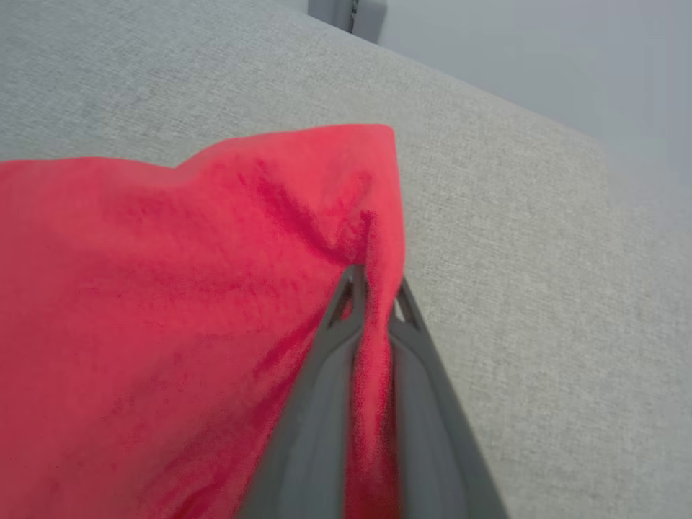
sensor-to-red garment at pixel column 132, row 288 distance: 131 mm
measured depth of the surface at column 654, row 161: 487 mm
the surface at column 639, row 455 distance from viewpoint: 161 mm
